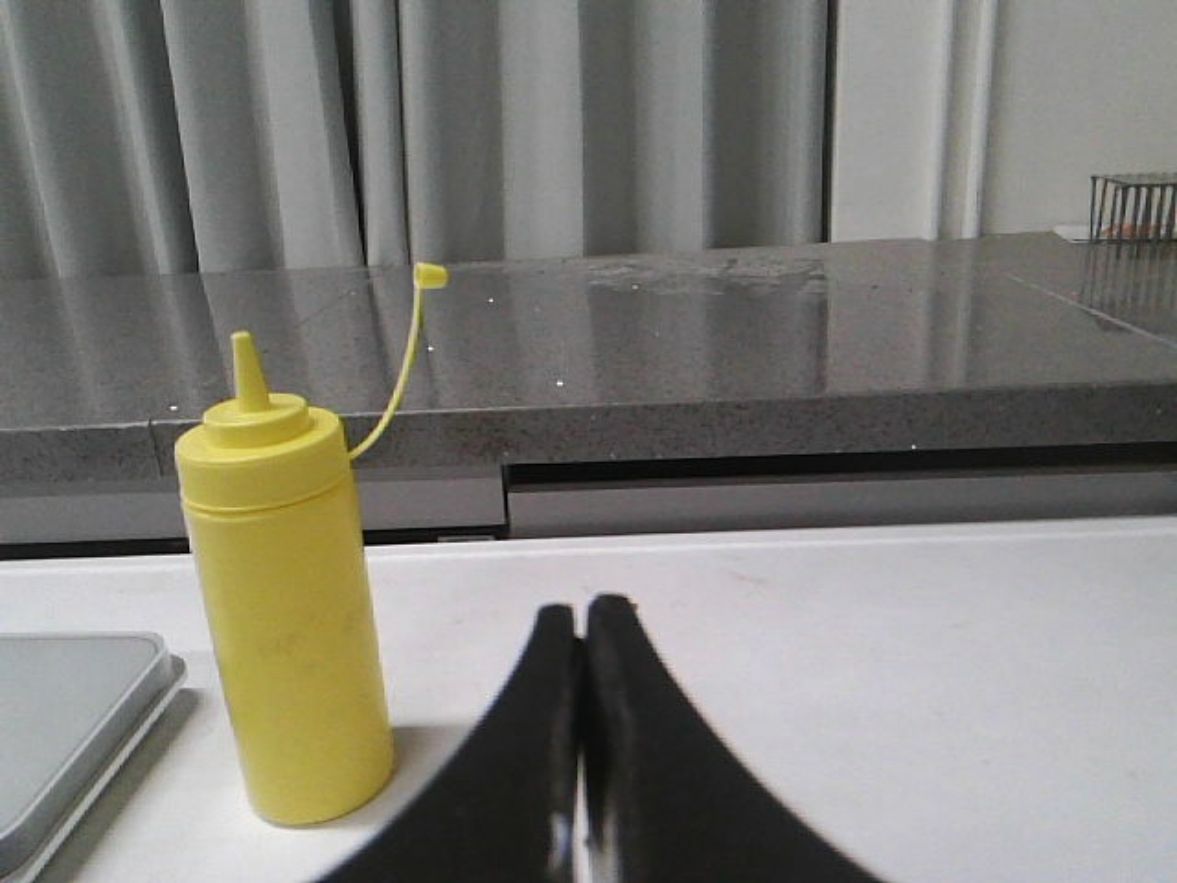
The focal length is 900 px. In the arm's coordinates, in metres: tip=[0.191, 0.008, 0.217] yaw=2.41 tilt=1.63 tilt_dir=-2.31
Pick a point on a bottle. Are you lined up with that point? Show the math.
Bottle: at (285, 617)
Going straight down, the gripper lands: below the picture
Error right in the picture ≈ -0.126 m
Error up in the picture ≈ 0.206 m
Picture right, in the arm's axes = (cos(yaw), sin(yaw)) = (cos(2.41), sin(2.41)) = (-0.744, 0.668)
Picture up, in the arm's axes = (-sin(yaw), cos(yaw)) = (-0.668, -0.744)
Move = error right × picture right + error up × picture up = -0.126 × (-0.744, 0.668) + 0.206 × (-0.668, -0.744) = (-0.044, -0.237) m
New position = tip + move = (0.191, 0.008) + (-0.044, -0.237) = (0.147, -0.229) m
Length of the move = √((-0.044)² + (-0.237)²) = 0.241 m
Lined up (within 0.02 m)? 0.241 ≥ 0.02, so no
